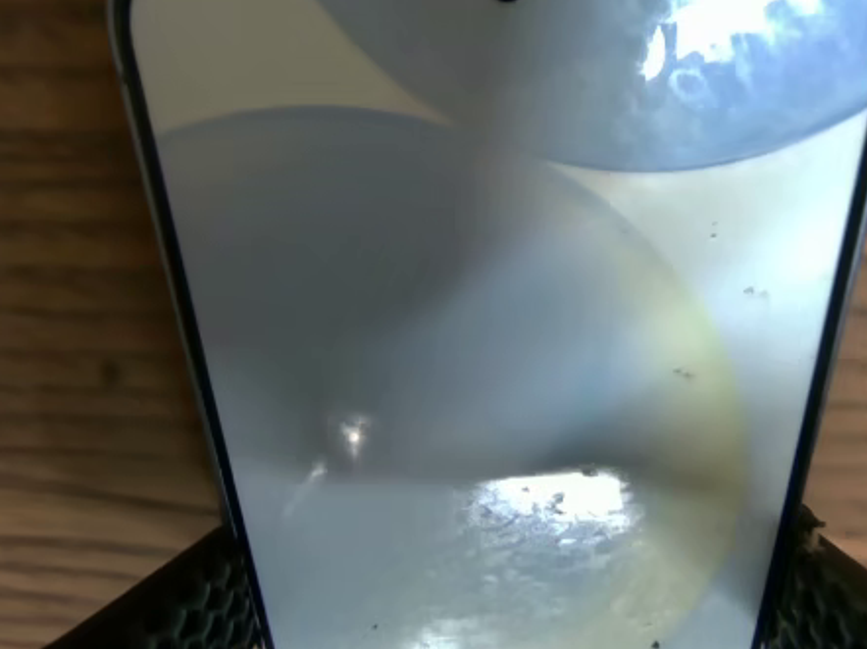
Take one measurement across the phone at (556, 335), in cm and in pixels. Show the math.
Real size ≈ 7.7 cm
Endpoints: (183, 335), (838, 335)
Apparent size = 838 - 183 = 655 px
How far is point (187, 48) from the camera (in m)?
0.06
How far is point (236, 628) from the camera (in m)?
0.09
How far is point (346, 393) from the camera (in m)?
0.08
